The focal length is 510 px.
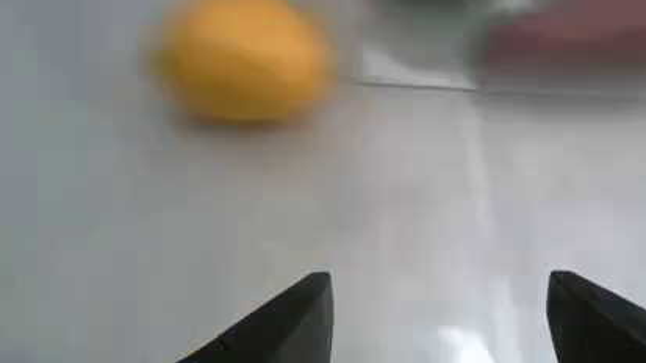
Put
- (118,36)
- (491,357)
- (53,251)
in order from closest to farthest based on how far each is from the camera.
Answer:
(491,357)
(53,251)
(118,36)

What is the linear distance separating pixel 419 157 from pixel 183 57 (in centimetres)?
11.4

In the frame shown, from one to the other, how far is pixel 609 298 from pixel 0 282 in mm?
243

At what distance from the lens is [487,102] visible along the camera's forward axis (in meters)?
0.261

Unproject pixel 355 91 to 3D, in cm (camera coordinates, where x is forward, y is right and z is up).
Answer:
(26.8, 1.8, 4.6)

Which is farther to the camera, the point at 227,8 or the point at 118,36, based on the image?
the point at 118,36

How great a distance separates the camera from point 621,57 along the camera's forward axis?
241 mm

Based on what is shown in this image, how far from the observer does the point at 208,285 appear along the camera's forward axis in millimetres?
227

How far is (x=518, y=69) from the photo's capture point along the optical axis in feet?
0.851

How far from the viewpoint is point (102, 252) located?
0.778 ft

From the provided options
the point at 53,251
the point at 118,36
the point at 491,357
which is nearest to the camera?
the point at 491,357

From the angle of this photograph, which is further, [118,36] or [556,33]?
[118,36]

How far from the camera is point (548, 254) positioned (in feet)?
0.715

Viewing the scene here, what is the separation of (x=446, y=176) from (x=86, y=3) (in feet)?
0.724

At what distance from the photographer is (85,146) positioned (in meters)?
0.258

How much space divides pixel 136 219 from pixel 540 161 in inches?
7.51

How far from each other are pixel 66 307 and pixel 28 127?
3.68 inches

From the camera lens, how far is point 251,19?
210 mm

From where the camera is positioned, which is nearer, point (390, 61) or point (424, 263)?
point (424, 263)

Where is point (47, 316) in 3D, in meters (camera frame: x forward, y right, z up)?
(0.226, -0.114, -0.057)

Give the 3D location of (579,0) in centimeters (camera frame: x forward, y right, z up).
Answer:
(23.4, 12.2, 8.6)

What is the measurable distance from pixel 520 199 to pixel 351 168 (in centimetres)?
8.2

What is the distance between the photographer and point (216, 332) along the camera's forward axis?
21.5cm
